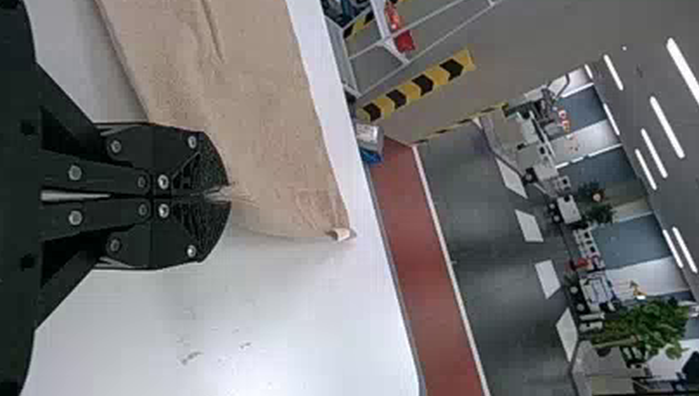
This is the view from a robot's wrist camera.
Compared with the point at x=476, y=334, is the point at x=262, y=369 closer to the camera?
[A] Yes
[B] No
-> A
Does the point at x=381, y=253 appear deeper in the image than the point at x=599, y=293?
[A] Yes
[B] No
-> B
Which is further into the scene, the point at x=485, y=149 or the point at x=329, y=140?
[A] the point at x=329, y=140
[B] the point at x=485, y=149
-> B
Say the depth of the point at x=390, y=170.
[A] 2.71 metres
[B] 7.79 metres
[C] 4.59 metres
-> A
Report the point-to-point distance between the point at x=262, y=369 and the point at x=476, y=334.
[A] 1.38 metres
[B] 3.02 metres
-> B
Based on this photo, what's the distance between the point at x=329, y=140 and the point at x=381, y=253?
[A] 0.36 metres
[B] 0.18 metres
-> B
